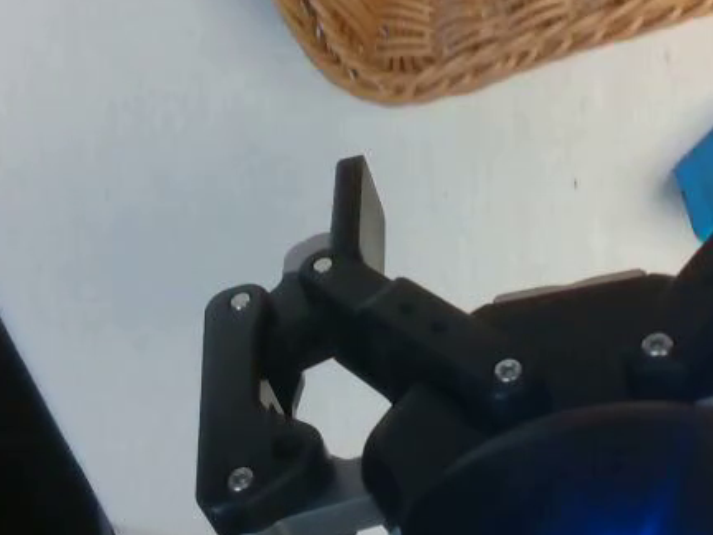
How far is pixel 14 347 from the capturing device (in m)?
0.540

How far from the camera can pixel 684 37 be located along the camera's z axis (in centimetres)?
39.2

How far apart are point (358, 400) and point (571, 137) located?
0.646 ft

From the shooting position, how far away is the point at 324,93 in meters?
0.421

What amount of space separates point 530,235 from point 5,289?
26.0cm

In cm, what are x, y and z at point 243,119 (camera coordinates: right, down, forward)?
(-4.8, -6.3, 43.3)

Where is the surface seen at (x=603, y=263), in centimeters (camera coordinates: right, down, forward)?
(11.7, -0.2, 47.1)

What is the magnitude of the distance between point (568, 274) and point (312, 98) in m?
0.152

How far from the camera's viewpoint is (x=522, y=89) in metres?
0.412

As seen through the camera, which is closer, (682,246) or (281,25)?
(281,25)

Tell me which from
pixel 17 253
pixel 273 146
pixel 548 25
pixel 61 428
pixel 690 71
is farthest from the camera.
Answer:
pixel 61 428

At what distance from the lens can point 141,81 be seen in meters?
0.426

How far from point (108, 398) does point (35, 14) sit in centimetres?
22.9

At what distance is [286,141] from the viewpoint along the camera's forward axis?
439 millimetres

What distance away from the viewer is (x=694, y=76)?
1.323ft

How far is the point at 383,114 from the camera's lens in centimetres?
42.6

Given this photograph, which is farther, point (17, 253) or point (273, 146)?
point (17, 253)
